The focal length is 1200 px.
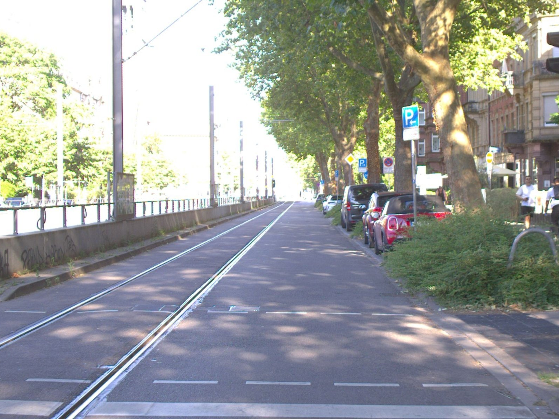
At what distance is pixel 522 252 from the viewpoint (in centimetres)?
1505

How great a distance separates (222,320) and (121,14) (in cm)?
1850

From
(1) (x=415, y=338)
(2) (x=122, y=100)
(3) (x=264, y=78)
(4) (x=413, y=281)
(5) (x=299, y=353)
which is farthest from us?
(3) (x=264, y=78)

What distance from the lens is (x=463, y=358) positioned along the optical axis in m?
10.3

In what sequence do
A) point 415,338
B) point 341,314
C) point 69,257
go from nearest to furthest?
point 415,338 → point 341,314 → point 69,257

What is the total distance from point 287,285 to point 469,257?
14.5 feet

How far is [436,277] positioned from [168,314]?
4.33 meters

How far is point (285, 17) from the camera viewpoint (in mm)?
45131

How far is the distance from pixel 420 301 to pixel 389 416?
9.11m

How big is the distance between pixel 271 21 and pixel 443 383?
37.5 meters

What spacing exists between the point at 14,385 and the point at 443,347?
175 inches

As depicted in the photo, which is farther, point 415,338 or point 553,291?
point 553,291

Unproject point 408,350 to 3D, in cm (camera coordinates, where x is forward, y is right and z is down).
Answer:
(1095, 118, 129)

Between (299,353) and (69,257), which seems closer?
(299,353)

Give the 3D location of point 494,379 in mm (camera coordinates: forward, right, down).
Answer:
(9120, 1645, 1289)

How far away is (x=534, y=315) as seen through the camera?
550 inches

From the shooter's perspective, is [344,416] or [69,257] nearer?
[344,416]

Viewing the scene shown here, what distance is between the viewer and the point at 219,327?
12600mm

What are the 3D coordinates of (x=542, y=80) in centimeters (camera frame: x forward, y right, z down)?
(7798, 1717, -835)

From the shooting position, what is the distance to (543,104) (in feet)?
256

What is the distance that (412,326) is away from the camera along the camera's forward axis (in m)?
12.8

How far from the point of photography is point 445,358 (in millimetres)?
10357

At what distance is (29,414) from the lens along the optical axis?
24.3ft
